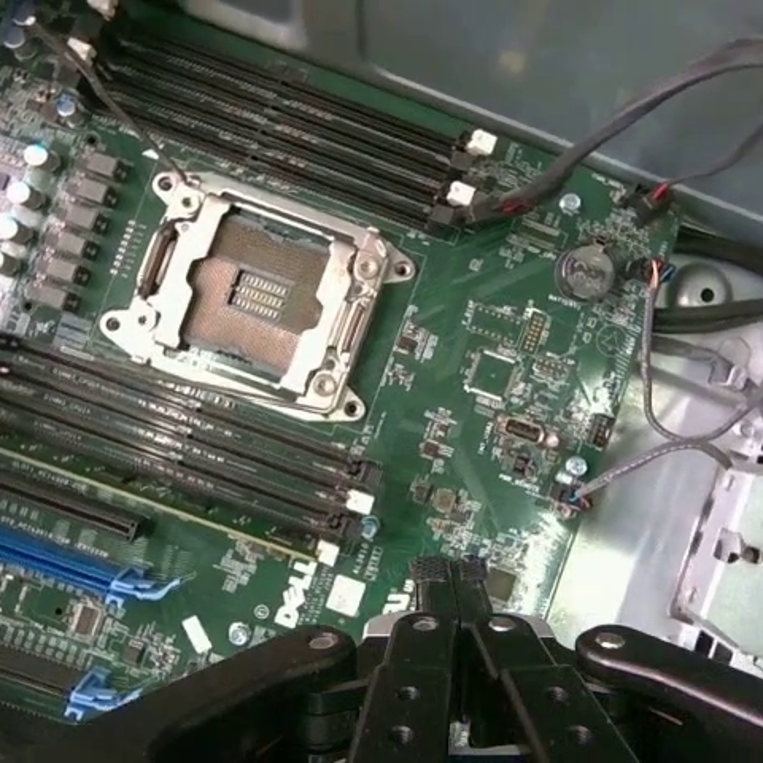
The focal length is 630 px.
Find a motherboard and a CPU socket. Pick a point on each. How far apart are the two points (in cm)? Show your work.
Motherboard: pixel (226, 388), depth: about 23.1 cm
CPU socket: pixel (255, 301), depth: about 23.4 cm
Offset across the image: about 3.4 cm
Depth offset = 23.4 - 23.1 = 0.3 cm
Distance = sqrt(offset across the image^2 + depth offset^2) = sqrt(3.4^2 + 0.3^2) = 3.4 cm
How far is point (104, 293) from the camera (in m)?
0.232
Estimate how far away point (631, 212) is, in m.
0.245
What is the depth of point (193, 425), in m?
0.231
